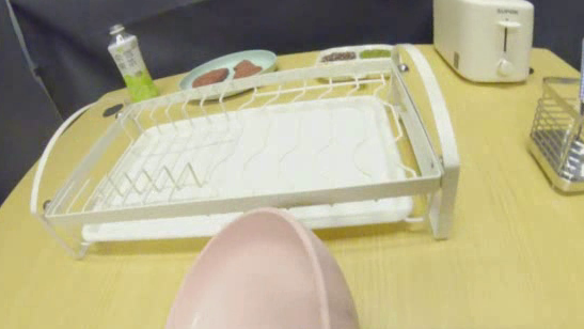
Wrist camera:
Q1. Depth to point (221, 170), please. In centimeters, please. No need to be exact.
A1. 40

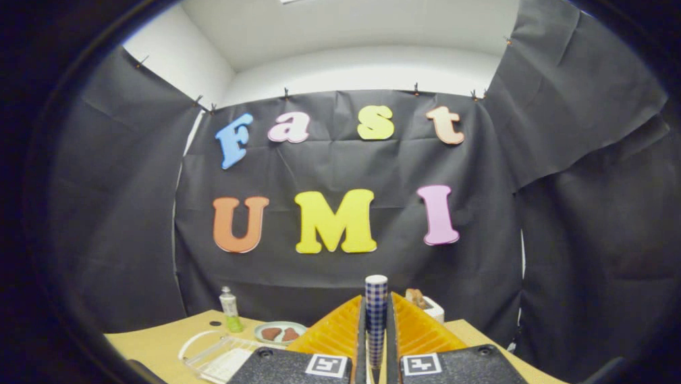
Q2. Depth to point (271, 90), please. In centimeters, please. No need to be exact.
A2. 147

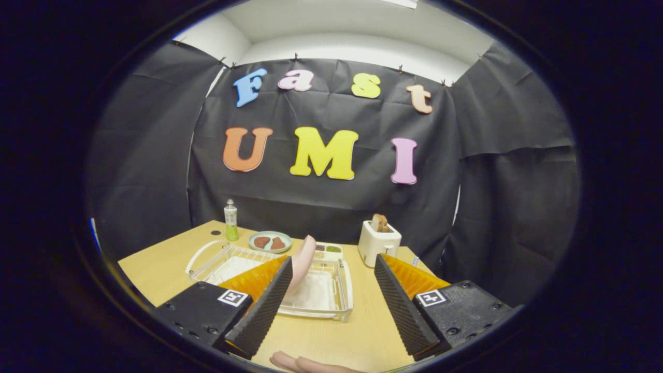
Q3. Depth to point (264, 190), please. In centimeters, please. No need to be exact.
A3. 86

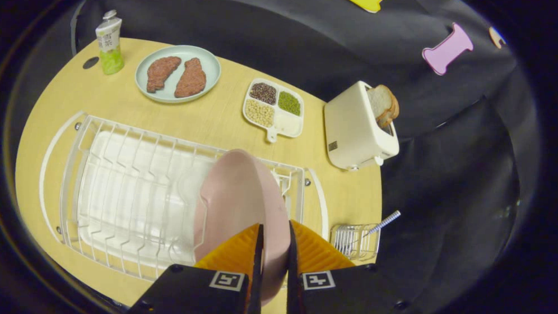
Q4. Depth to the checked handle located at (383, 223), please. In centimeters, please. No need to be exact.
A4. 31

